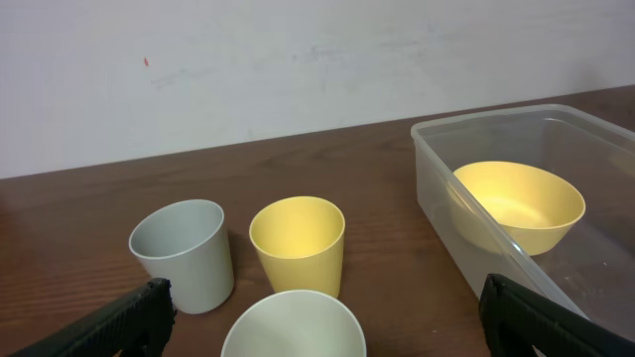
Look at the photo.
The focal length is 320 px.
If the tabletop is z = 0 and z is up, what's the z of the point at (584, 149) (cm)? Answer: 7.2 cm
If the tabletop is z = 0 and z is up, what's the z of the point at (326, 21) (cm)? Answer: 18.6 cm
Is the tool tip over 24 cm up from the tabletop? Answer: no
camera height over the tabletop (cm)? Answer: 25.1 cm
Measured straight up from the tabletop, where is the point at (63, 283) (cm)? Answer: 0.0 cm
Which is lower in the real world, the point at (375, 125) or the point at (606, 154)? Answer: the point at (375, 125)
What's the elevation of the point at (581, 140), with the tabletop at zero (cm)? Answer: 8.1 cm
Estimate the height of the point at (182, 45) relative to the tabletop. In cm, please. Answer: 17.7 cm
